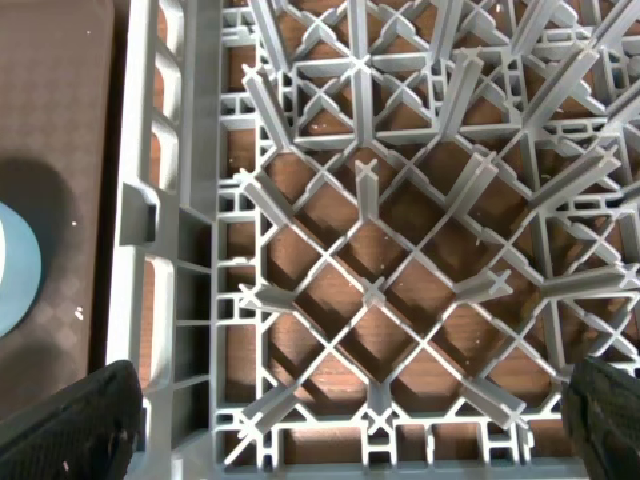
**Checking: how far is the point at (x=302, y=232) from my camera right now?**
The point at (x=302, y=232) lies at roughly 27.2 cm from the camera.

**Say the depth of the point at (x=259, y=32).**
The estimated depth of the point at (x=259, y=32) from the camera is 25.0 cm.

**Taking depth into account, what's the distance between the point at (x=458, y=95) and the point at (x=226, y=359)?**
The distance from the point at (x=458, y=95) to the point at (x=226, y=359) is 20.6 cm.

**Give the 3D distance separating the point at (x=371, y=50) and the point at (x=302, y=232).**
Measured point to point, the point at (x=371, y=50) and the point at (x=302, y=232) are 13.3 cm apart.

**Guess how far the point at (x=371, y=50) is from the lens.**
The point at (x=371, y=50) has a depth from the camera of 28.9 cm.

